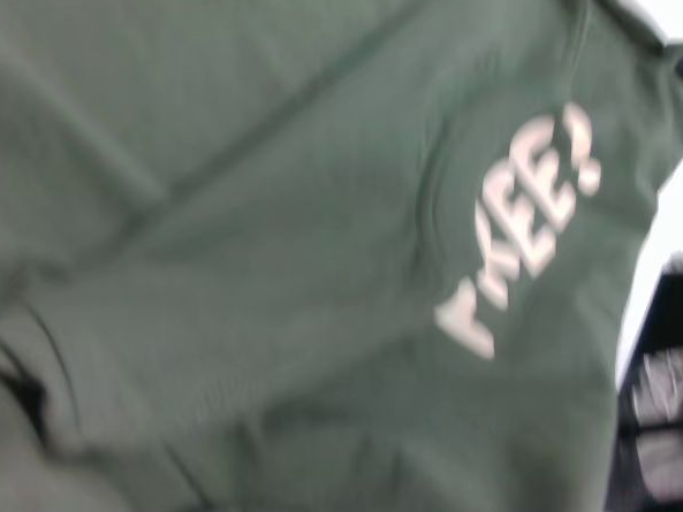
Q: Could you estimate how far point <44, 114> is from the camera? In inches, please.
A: Roughly 9.1 inches from the viewpoint.
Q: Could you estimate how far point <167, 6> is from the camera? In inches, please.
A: Roughly 10.7 inches from the viewpoint.
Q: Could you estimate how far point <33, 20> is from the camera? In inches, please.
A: Roughly 9.4 inches from the viewpoint.
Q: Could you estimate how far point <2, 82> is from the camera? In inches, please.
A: Roughly 8.9 inches from the viewpoint.
